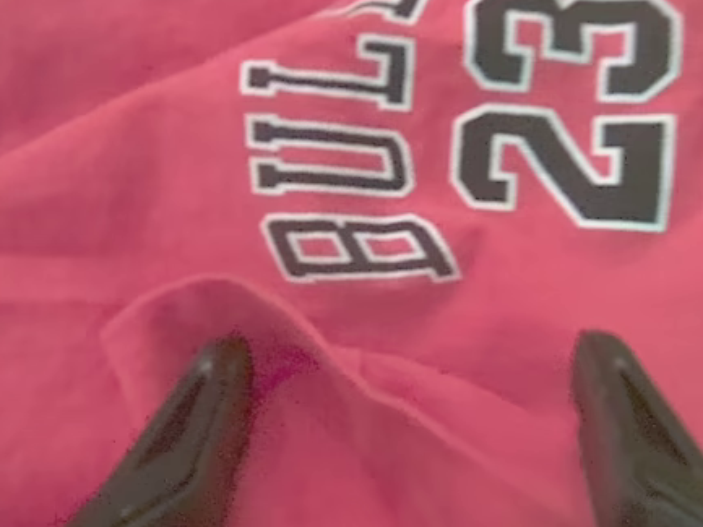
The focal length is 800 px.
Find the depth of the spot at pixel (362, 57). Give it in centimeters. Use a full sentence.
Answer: The spot at pixel (362, 57) appears at a camera distance of 11.4 centimeters.
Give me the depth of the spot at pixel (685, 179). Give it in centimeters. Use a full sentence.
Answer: From where the picture was taken, the spot at pixel (685, 179) is about 11.2 centimeters away.
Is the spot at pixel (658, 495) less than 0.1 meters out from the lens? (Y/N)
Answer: Y
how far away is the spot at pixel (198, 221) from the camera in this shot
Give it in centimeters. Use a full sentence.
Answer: The distance from the camera to the spot at pixel (198, 221) is 11.1 centimeters.
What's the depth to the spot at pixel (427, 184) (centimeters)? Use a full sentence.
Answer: The spot at pixel (427, 184) appears at a camera distance of 11.3 centimeters.
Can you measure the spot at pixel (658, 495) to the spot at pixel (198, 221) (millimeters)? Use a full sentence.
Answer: The segment joining the spot at pixel (658, 495) and the spot at pixel (198, 221) has a length of 68 millimeters.
